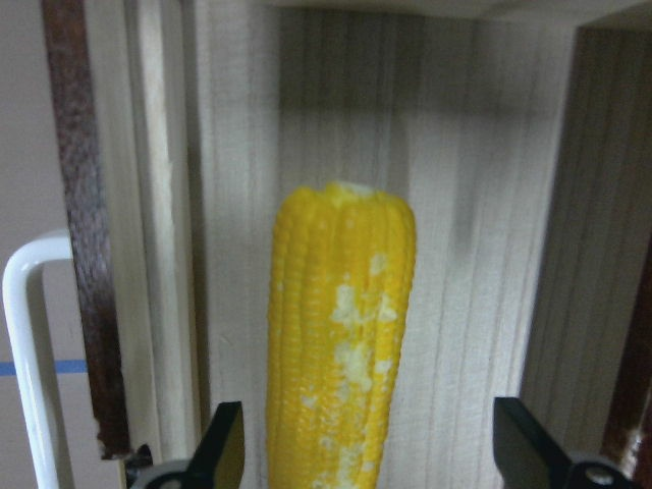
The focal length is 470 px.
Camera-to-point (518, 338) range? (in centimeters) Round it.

22

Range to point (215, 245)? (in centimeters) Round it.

19

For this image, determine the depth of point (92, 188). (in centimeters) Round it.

11

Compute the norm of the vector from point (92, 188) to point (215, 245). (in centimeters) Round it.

8

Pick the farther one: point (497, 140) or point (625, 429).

point (497, 140)

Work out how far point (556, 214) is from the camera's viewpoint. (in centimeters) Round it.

20

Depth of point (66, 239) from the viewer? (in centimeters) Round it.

15

